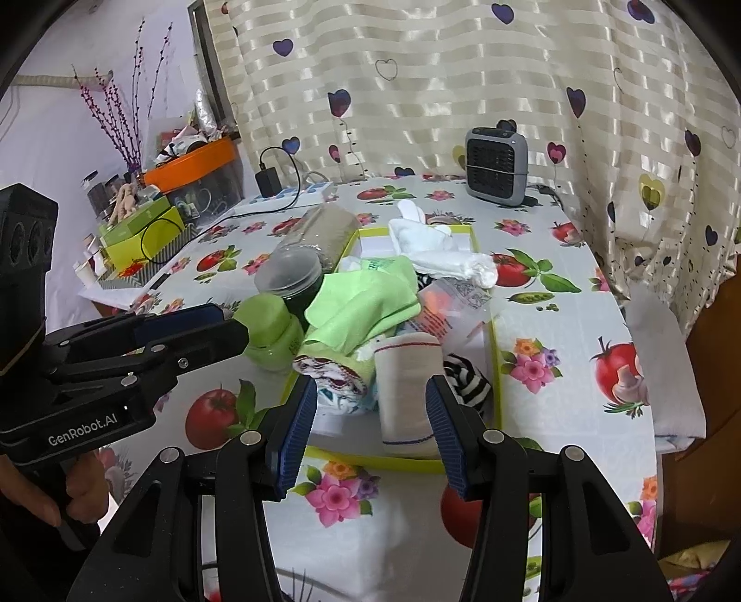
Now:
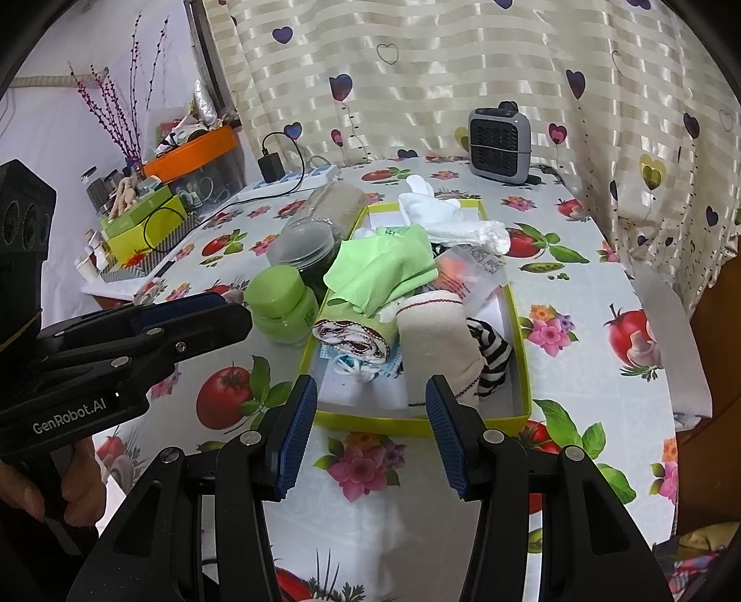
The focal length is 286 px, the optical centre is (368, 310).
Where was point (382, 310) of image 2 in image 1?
[361, 347]
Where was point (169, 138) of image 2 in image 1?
[169, 148]
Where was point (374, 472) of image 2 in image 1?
[349, 501]
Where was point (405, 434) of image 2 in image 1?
[380, 467]
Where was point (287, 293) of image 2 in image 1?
[272, 322]
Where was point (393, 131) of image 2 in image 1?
[390, 148]
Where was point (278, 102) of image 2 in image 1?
[276, 116]
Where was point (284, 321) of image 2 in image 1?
[269, 350]
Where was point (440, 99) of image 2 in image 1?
[438, 117]
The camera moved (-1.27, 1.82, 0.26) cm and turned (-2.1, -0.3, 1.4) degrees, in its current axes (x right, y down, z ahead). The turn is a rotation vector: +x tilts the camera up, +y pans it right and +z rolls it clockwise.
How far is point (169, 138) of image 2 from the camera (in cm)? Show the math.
Match in image 1: (169, 148)
Lens distortion: too large to triangulate
Depth by eye ≈ 48.8 cm
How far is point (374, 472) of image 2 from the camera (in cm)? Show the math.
Match in image 1: (349, 501)
Lens distortion: too large to triangulate
Depth by eye ≈ 16.3 cm
